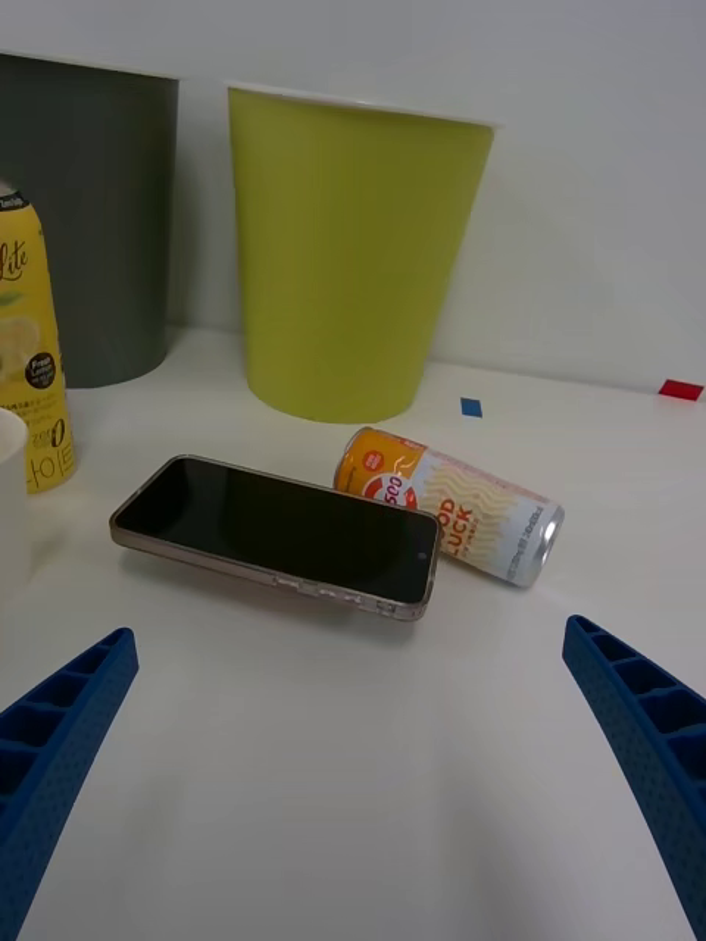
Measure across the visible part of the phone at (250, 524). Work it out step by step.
Actual size ≈ 16.2 cm
Opposite edges: (133, 495), (434, 571)
Size in the image = √((434 - 133)² + (571 - 495)²) = 310 px
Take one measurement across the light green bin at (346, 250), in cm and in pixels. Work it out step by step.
Actual size ≈ 22.4 cm
Opposite edges: (312, 418), (361, 107)
Size in the image = √((361 - 312)² + (418 - 107)²) = 315 px
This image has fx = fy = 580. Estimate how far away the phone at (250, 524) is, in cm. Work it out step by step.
Depth = focal length · actual size / size in the image = 580 · 16.2 / 310 = 30.3 cm
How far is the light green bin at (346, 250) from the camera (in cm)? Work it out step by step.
Depth = focal length · actual size / size in the image = 580 · 22.4 / 315 = 41.2 cm
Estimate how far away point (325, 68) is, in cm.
49.5
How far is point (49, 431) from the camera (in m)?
0.342
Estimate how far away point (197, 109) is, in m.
0.515
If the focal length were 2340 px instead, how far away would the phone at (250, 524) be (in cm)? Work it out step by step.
Depth = focal length · actual size / size in the image = 2340 · 16.2 / 310 = 122.3 cm
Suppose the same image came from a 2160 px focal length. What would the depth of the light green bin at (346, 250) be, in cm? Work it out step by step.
Depth = focal length · actual size / size in the image = 2160 · 22.4 / 315 = 153.6 cm
